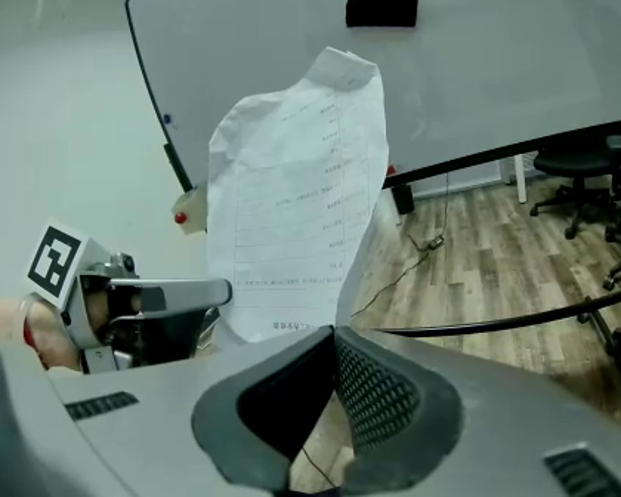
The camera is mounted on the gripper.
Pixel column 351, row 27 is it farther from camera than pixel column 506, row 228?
no
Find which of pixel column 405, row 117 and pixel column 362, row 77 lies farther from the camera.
pixel column 405, row 117
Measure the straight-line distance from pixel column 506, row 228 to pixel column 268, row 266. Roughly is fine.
72 inches
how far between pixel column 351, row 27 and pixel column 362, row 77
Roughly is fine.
10 inches
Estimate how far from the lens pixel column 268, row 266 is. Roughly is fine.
7 inches
